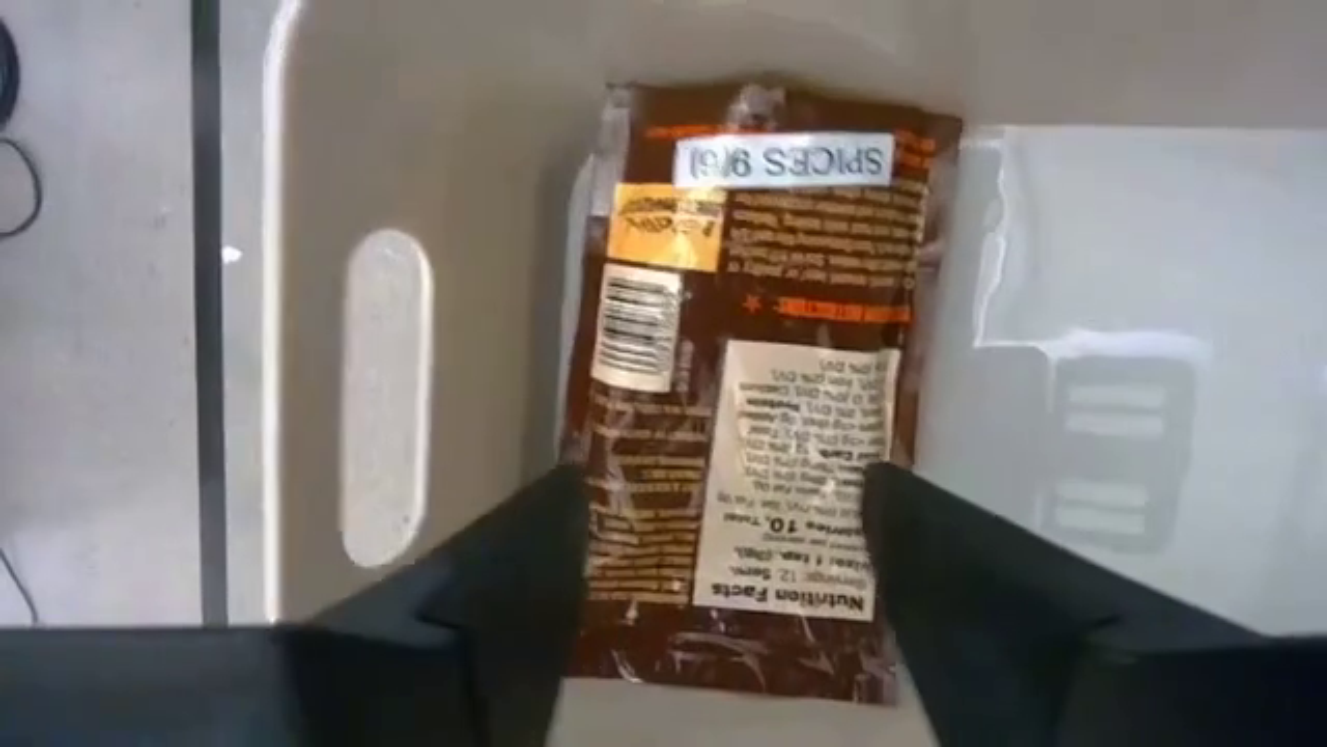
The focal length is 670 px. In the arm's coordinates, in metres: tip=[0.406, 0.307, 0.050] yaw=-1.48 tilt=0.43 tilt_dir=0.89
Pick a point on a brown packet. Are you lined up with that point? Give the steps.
Brown packet: pixel (761, 227)
Spot straight below the gripper: (776, 456)
Error right in the image ≈ 0.002 m
Error up in the image ≈ 0.046 m
Image right, in the arm's axes = (cos(yaw), sin(yaw)) = (cos(-1.48), sin(-1.48)) = (0.091, -0.996)
Image up, in the arm's axes = (-sin(yaw), cos(yaw)) = (0.996, 0.091)
Move = error right × image right + error up × image up = 0.002 × (0.091, -0.996) + 0.046 × (0.996, 0.091) = (0.046, 0.002) m
Target = tip + move = (0.406, 0.307) + (0.046, 0.002) = (0.452, 0.309) m
Distance to move = √(0.046² + 0.002²) = 0.046 m
Lined up (within 0.02 m)? 0.046 ≥ 0.02, so no
